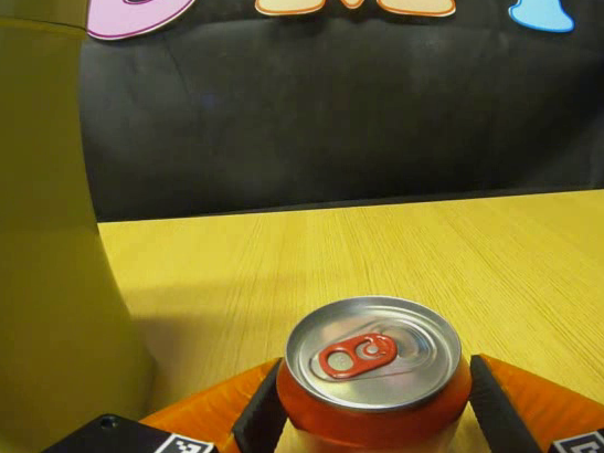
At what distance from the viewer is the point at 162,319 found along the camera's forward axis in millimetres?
277

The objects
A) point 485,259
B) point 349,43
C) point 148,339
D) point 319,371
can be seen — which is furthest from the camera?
point 349,43

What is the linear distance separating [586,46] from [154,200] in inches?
34.83

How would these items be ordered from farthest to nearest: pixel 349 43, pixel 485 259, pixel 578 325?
pixel 349 43
pixel 485 259
pixel 578 325

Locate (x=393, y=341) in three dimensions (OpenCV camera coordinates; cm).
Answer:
(2.8, 4.3, 10.5)

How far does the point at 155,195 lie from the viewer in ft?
1.947

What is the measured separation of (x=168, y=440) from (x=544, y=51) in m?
0.725

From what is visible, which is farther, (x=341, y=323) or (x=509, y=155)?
(x=509, y=155)

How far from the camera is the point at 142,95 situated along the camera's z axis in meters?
0.512

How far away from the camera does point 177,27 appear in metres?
0.461

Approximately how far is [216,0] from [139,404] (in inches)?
23.43

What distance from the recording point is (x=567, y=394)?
3.17 inches

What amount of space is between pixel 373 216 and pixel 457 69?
322 millimetres

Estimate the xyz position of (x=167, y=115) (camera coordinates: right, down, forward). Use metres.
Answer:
(-0.235, -0.201, 0.528)

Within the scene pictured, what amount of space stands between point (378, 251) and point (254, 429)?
0.906ft

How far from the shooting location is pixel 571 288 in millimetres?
236

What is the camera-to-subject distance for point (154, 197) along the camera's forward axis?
59.6cm

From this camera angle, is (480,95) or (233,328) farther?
(480,95)

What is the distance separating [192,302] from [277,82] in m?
0.393

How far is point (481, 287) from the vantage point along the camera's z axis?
0.878ft

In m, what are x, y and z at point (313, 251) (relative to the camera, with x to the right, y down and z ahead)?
(0.011, 0.030, 0.371)

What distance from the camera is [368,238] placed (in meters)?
0.384

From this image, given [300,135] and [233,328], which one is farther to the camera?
[300,135]
